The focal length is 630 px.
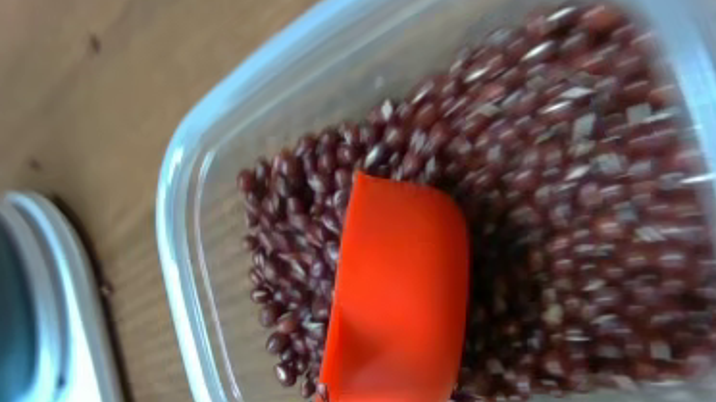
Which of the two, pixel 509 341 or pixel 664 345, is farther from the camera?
pixel 509 341

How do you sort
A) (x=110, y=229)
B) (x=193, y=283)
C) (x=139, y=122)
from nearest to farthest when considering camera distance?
(x=193, y=283) < (x=139, y=122) < (x=110, y=229)

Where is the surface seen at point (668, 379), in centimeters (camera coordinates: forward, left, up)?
(13.5, -6.7, -3.9)

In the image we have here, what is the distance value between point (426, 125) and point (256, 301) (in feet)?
0.26

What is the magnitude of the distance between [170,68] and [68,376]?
0.632 ft

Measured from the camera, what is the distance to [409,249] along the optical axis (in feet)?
0.48

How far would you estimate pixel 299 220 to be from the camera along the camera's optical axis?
197 mm

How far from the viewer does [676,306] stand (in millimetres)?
134

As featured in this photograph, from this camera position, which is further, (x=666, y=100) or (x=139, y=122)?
(x=139, y=122)

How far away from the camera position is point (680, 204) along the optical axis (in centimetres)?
13.1

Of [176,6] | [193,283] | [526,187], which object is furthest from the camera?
[176,6]

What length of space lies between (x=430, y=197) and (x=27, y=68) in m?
0.37

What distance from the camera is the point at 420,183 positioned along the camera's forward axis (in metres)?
0.17

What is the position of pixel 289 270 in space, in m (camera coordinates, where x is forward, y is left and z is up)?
(0.201, 0.022, -0.023)

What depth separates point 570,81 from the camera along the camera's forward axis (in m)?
0.14

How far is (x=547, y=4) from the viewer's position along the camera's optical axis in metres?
0.14

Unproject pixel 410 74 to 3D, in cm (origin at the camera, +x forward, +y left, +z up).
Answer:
(17.3, -1.4, 3.4)

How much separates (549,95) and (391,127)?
4.6cm

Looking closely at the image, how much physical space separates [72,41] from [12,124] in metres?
0.11

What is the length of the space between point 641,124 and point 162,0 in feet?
0.82

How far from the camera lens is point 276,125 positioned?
18.5 cm

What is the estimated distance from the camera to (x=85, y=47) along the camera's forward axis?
0.36m

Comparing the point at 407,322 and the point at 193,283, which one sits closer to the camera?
the point at 407,322
